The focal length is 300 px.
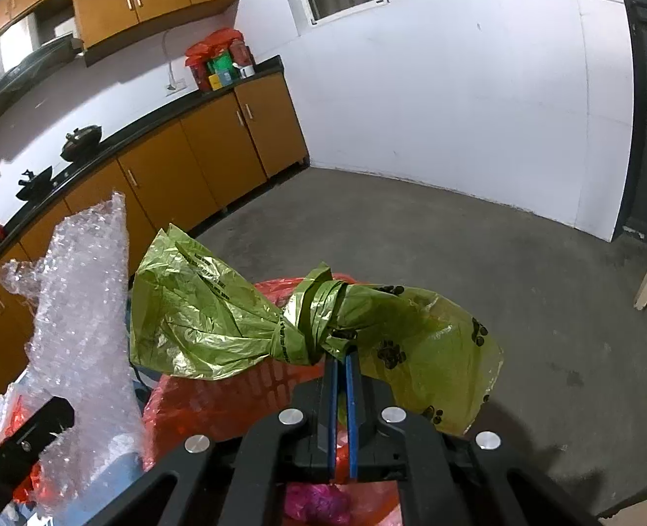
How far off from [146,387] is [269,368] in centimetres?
18.0

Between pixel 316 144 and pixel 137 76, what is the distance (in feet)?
4.76

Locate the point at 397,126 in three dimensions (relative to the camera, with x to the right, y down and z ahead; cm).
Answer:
(35.9, -68.6, 137.6)

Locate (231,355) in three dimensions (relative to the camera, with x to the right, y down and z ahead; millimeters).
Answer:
(-39, 38, 118)

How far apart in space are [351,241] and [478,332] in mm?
1136

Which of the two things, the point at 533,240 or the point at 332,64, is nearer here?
the point at 533,240

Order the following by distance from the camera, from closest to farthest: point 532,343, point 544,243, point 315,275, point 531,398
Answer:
point 315,275 < point 531,398 < point 532,343 < point 544,243

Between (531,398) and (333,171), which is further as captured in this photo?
(333,171)

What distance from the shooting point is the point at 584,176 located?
0.77m

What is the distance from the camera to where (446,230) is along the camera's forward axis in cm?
113.7

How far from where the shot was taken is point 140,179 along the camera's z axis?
1423 mm

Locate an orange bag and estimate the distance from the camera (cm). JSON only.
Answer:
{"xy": [224, 398], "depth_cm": 31.7}

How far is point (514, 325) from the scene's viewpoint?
2.351 ft

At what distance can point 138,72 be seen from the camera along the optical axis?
60.70 inches

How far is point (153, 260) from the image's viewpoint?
0.12 m

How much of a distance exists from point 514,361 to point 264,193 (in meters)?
1.76

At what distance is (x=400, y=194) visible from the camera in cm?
146.9

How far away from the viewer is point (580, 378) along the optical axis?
20.17 inches
